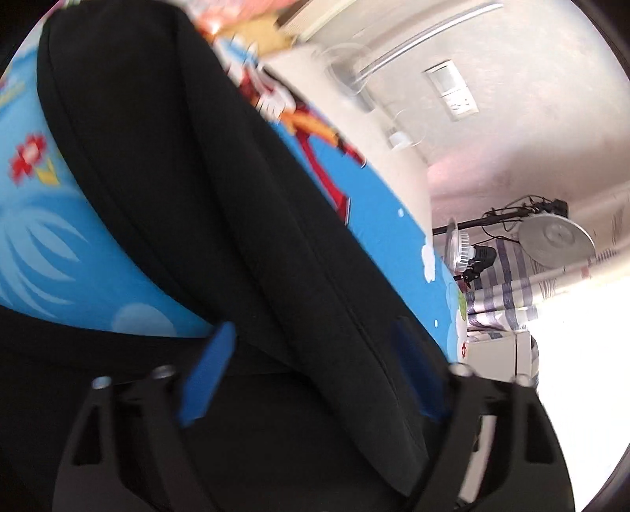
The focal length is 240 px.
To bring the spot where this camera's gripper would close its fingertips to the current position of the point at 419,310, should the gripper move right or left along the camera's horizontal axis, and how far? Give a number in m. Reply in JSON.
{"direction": "right", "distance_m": 0.148}

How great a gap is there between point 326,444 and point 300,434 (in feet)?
0.08

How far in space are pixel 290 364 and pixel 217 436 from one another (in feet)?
0.20

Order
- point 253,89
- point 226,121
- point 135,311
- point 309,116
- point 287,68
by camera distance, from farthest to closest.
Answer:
point 287,68
point 309,116
point 253,89
point 226,121
point 135,311

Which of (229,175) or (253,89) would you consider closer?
(229,175)

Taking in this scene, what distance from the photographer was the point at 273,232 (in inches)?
5.07

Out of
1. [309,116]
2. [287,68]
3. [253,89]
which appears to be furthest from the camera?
[287,68]

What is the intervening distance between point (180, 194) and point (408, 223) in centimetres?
31.9

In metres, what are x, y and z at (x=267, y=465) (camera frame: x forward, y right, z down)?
(0.107, -0.028, 0.126)

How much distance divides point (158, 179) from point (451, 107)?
69.9 centimetres

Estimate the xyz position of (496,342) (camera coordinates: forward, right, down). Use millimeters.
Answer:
(427, 429, 194)

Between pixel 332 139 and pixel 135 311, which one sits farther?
pixel 332 139

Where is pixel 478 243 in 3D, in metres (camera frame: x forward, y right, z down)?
(0.654, 0.530, -0.052)

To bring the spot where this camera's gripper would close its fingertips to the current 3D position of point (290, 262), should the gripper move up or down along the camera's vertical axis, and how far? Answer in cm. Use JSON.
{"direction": "up", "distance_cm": 3.3}

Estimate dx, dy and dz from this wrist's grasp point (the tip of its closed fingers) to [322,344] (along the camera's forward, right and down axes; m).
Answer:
(-0.001, 0.005, 0.013)

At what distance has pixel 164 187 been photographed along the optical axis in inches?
4.35

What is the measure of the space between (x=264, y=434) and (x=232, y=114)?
19.6 centimetres

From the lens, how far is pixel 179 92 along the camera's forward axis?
12.9 centimetres

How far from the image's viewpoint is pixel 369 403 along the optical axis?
0.404 ft

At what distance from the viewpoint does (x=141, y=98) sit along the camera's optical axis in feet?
0.37

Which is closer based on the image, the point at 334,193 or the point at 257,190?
the point at 257,190

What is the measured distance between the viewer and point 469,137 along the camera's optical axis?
535 mm

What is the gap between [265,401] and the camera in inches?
4.79

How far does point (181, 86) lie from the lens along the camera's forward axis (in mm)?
130

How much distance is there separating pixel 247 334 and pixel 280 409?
0.167 ft

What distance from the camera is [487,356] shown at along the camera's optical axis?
1.397ft

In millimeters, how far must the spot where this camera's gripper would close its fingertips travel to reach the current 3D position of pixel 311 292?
17
